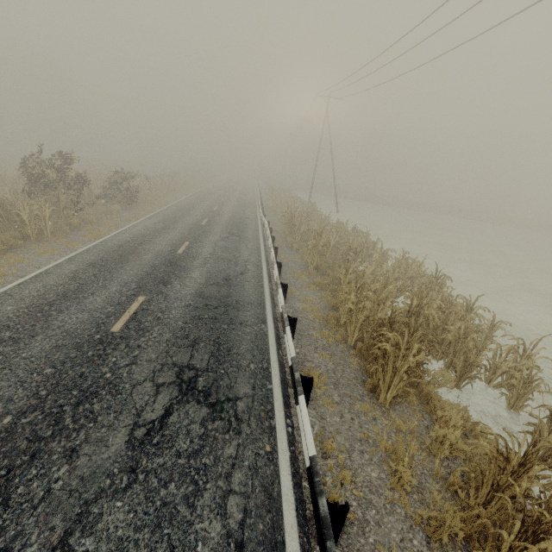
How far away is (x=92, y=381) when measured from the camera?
4.86 m

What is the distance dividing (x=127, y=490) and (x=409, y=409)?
506cm

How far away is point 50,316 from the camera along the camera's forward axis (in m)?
6.46

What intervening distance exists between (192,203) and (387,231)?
19.9m

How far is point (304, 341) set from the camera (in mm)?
7363

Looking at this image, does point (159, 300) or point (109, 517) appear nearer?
point (109, 517)

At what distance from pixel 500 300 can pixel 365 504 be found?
574 inches

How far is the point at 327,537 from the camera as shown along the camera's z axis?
2648 mm

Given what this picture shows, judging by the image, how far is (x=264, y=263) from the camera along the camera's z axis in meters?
12.2

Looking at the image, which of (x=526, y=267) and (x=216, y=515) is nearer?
(x=216, y=515)

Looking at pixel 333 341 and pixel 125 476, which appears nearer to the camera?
pixel 125 476

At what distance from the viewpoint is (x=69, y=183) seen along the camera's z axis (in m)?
14.4

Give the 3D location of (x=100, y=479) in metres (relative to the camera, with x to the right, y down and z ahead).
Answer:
(-2.21, 2.57, 3.47)

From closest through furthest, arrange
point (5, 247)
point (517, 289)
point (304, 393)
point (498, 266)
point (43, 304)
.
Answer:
point (304, 393)
point (43, 304)
point (5, 247)
point (517, 289)
point (498, 266)

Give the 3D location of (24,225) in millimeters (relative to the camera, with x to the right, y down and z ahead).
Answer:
(-10725, -2152, 11773)

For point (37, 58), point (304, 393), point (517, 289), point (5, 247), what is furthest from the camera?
point (37, 58)

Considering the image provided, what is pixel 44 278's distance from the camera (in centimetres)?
830

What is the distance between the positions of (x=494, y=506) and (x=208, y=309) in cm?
663

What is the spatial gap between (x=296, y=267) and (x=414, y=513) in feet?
31.8
